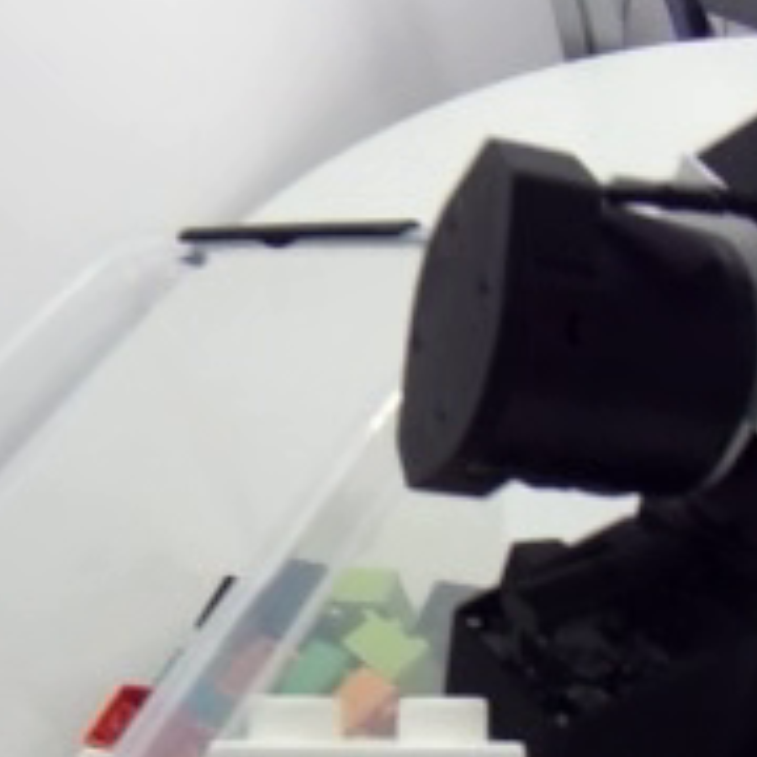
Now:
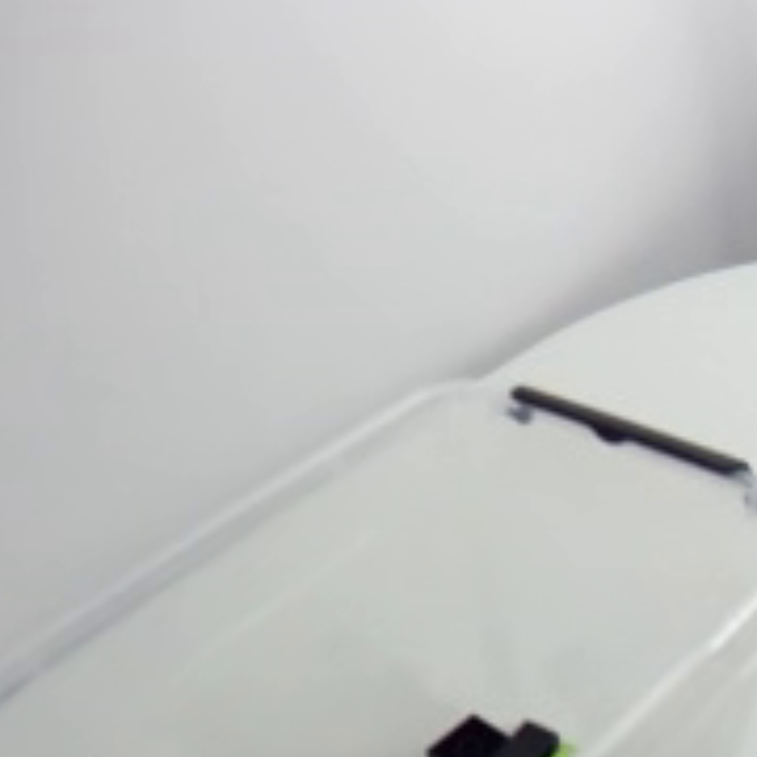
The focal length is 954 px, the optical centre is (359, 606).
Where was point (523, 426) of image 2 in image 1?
[199, 268]
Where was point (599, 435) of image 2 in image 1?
[268, 245]
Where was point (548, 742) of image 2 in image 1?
[313, 574]
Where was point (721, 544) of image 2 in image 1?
hidden
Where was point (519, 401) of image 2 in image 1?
[189, 243]
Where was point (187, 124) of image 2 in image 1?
out of view
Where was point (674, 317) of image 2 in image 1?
[356, 176]
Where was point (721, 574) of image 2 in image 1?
hidden
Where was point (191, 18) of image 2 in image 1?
out of view
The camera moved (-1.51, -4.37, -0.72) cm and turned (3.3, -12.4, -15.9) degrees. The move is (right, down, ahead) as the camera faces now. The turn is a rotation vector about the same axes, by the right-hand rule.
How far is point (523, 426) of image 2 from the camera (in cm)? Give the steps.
Same point in image 1: (199, 268)
Lens distortion: too large to triangulate
Estimated depth ~ 36.6 cm
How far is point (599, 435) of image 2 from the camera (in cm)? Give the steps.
Same point in image 1: (268, 245)
Lens distortion: too large to triangulate
Estimated depth ~ 33.5 cm
